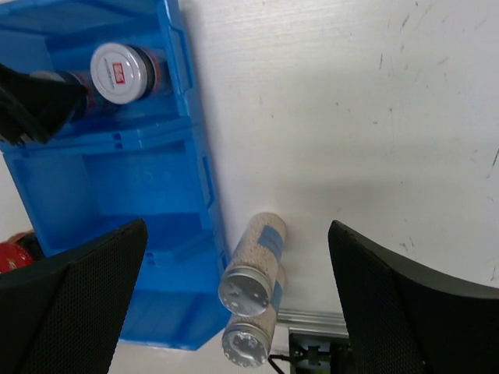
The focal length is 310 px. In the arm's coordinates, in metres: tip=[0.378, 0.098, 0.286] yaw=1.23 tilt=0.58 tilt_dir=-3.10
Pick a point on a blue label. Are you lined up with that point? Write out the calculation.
Blue label: at (270, 239)
Going straight down, the gripper lands at: (296, 134)
Error right in the picture ≈ -0.017 m
Error up in the picture ≈ -0.125 m
Picture right, in the arm's axes = (cos(yaw), sin(yaw)) = (cos(1.23), sin(1.23)) = (0.334, 0.942)
Picture up, in the arm's axes = (-sin(yaw), cos(yaw)) = (-0.942, 0.334)
Move = error right * picture right + error up * picture up = -0.017 * (0.334, 0.942) + (-0.125) * (-0.942, 0.334) = (0.112, -0.058) m
Goal = tip + move = (0.378, 0.098) + (0.112, -0.058) = (0.490, 0.040) m
Length of the move = sqrt(0.112^2 + (-0.058)^2) = 0.126 m
Lined up (within 0.02 m)? 0.126 >= 0.02, so no
